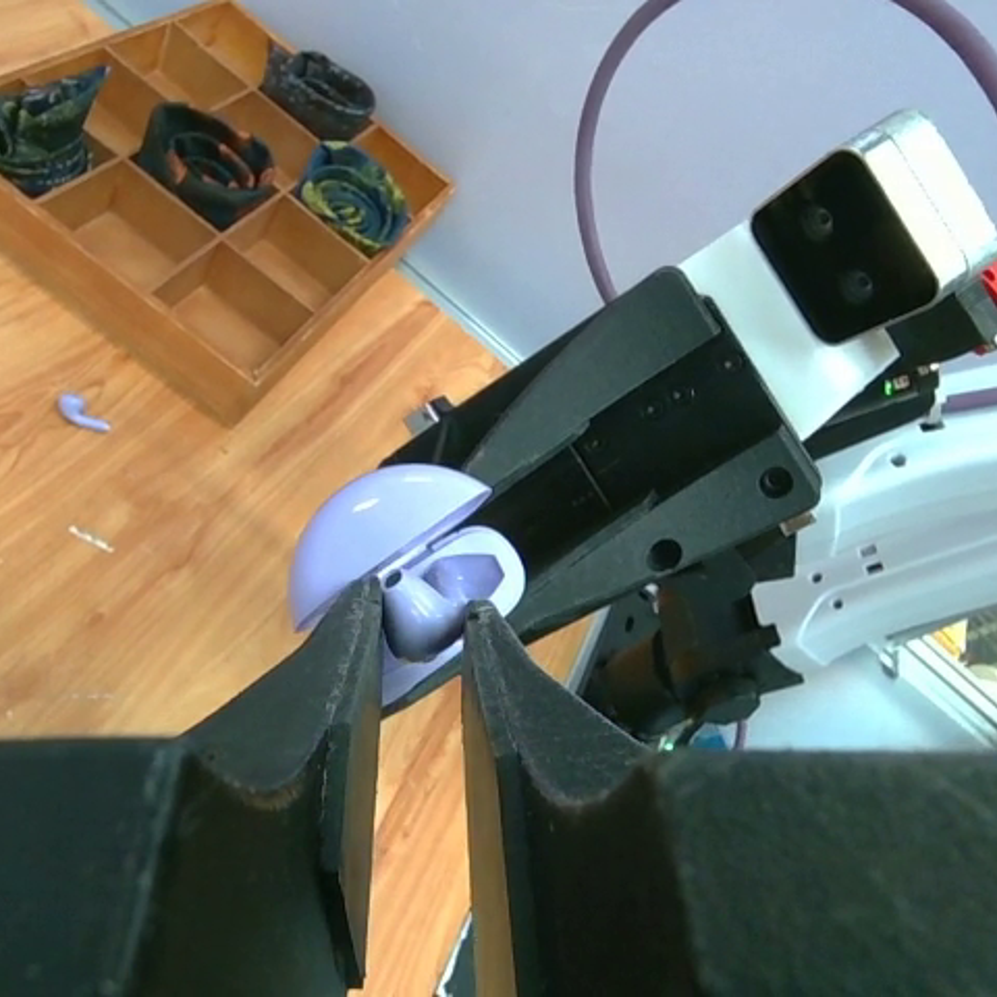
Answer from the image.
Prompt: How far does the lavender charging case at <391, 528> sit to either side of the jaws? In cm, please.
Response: 0.6 to the left

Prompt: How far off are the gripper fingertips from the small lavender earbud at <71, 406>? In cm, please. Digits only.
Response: 40.0

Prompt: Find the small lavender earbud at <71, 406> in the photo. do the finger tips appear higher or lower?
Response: lower

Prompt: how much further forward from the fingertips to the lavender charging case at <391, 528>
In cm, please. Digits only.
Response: 1.1

